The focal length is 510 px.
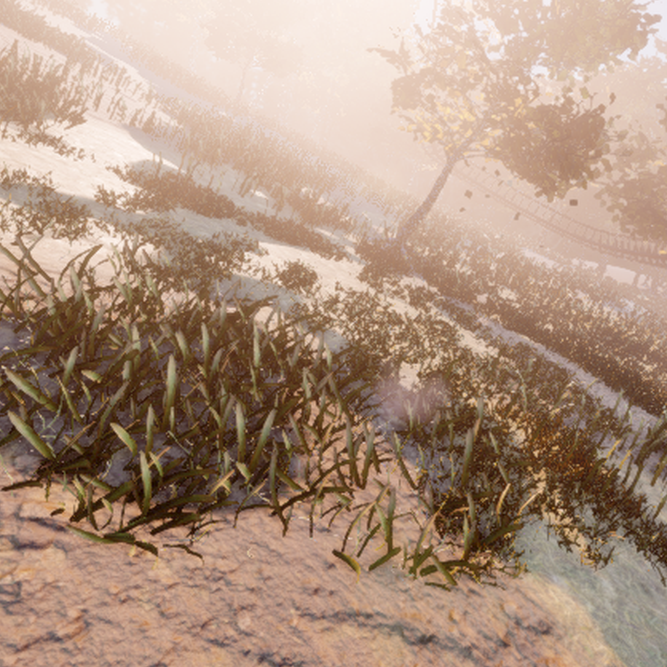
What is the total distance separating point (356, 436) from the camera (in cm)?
760

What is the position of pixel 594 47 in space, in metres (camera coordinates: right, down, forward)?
(11.78, -12.96, 20.49)

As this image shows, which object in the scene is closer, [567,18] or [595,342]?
[567,18]

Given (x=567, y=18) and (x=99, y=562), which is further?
(x=567, y=18)

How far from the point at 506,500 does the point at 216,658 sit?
4.67 meters

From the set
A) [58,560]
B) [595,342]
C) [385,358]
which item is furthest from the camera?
[595,342]

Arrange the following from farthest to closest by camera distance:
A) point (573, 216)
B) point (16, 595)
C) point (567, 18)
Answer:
point (573, 216), point (567, 18), point (16, 595)

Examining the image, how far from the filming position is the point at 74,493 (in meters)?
4.83

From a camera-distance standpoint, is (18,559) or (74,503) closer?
(18,559)

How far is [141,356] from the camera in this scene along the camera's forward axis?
716 centimetres

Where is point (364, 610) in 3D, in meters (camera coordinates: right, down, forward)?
(0.32, 2.48, 4.99)

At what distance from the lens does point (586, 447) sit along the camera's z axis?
10878mm

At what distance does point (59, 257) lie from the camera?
9.54 metres

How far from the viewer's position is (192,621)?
4271 millimetres

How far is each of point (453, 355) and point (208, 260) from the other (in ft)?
22.0

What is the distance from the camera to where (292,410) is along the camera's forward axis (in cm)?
738

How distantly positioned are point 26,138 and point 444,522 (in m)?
15.0

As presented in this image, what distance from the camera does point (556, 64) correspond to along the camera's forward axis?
68.7 ft

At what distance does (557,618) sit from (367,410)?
154 inches

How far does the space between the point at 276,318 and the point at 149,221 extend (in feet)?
14.8

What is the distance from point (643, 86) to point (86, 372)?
233 feet

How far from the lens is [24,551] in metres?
4.33

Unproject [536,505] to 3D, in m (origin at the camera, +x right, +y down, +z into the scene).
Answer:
(3.16, 2.59, 7.87)
